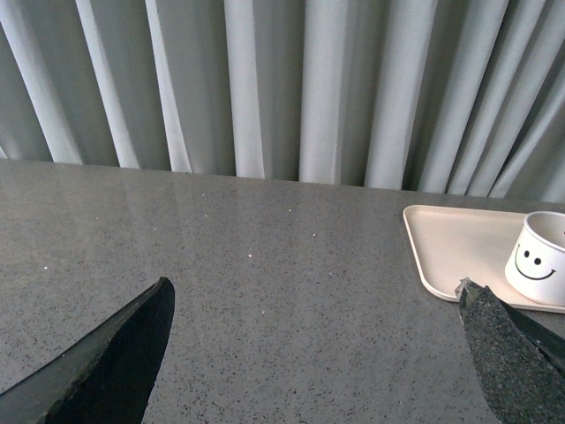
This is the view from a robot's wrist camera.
Operator: Give me the range from the camera to the surface at 507,121. In inches, please. A rough figure will do.
Robot: 22 inches
Operator: How far into the scene is the surface at 413,230, counting from the camera in inches? A rough figure will do.
Robot: 22 inches
Operator: Out of the surface at 133,109 and the surface at 129,373, which one is the farther away?
Robot: the surface at 133,109
Operator: depth of the surface at 136,110
In inches, please. A rough figure will do.
Robot: 27 inches
